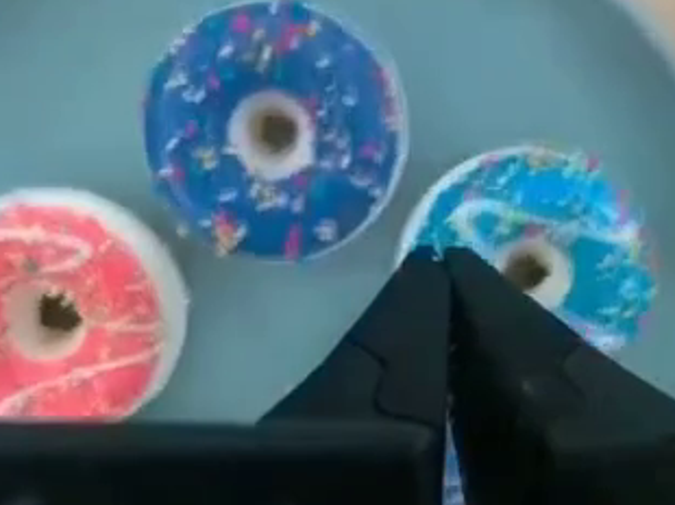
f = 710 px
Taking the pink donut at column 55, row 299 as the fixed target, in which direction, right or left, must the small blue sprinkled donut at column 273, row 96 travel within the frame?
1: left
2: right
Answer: 1
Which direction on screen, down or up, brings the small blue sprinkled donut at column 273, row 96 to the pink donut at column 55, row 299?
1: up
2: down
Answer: 2
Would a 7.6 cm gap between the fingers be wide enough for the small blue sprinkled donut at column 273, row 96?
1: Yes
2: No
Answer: 1
